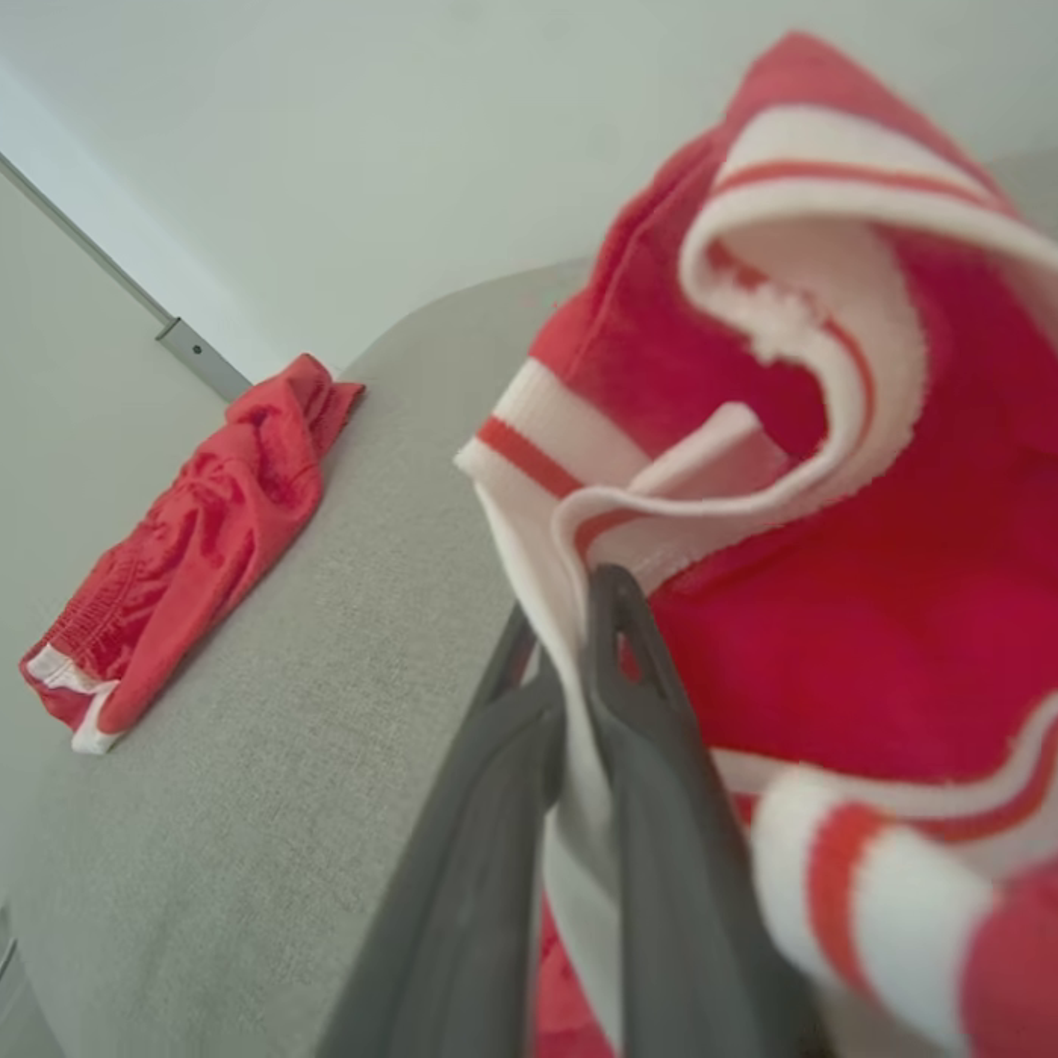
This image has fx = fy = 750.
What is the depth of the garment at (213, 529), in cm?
43.4
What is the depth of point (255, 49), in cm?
63.9
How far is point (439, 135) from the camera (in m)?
0.621
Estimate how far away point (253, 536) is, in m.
0.390
